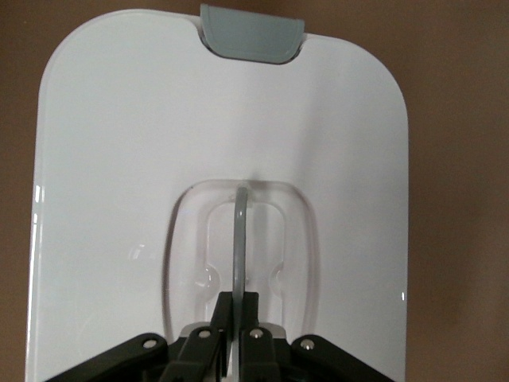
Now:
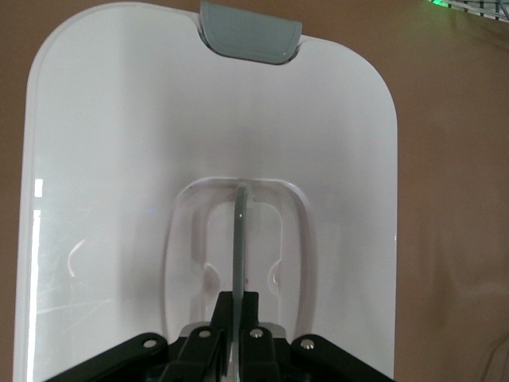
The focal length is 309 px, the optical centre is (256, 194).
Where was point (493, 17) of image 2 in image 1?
out of view
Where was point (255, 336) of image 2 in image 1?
on the gripper
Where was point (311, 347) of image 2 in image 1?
on the gripper
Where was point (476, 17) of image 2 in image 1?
out of view
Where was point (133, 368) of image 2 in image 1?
on the gripper
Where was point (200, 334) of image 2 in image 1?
on the gripper
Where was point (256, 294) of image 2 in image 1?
on the gripper
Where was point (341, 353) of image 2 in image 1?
on the gripper
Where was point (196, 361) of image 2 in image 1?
on the gripper
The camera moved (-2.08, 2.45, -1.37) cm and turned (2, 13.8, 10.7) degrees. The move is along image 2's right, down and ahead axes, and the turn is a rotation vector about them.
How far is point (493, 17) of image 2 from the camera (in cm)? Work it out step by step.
Same point in image 1: out of view, so can't triangulate
Depth ≈ 57.7 cm
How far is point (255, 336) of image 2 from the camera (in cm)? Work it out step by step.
Same point in image 1: it moves with the camera, so can't triangulate
Depth ≈ 11.6 cm
